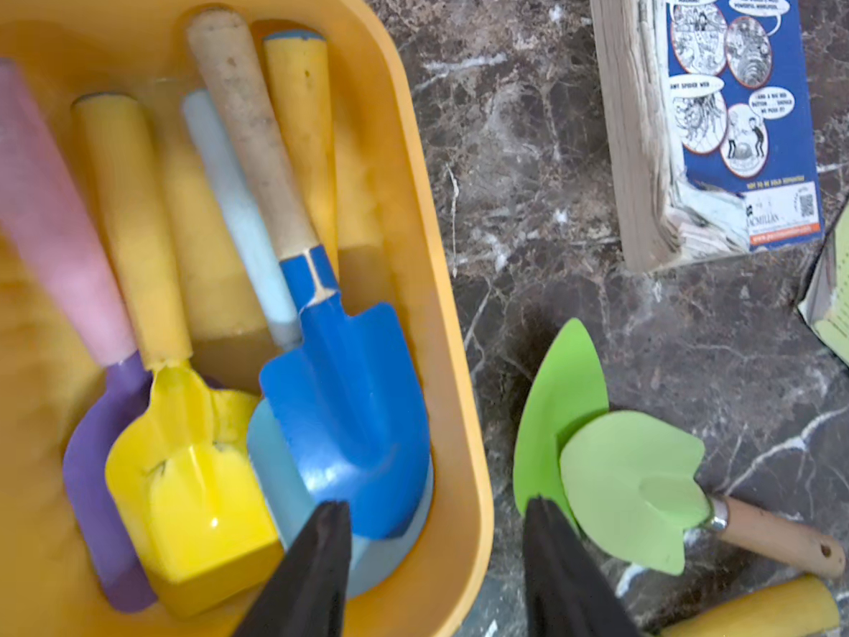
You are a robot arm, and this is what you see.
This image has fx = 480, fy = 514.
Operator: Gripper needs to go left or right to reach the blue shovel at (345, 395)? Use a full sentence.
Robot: Horizontally, the blue shovel at (345, 395) is offset from the gripper to the left.
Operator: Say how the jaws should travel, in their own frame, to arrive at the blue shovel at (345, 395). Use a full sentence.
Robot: It's 0.038 metres to the left, 0.049 metres down and 0.088 metres forward.
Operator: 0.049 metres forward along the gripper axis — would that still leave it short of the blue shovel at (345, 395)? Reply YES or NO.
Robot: YES
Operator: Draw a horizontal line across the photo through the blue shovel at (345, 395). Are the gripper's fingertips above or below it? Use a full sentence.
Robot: The gripper's fingertips appear below the blue shovel at (345, 395) in the photo.
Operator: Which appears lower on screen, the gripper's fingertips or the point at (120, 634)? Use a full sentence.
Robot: The point at (120, 634) is lower in the image.
